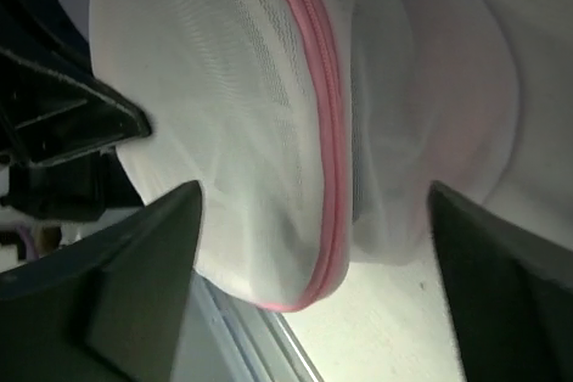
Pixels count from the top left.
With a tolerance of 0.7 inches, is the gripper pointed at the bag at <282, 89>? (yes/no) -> No
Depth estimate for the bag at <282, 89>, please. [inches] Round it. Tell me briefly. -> The camera is 5 inches from the bag at <282, 89>.
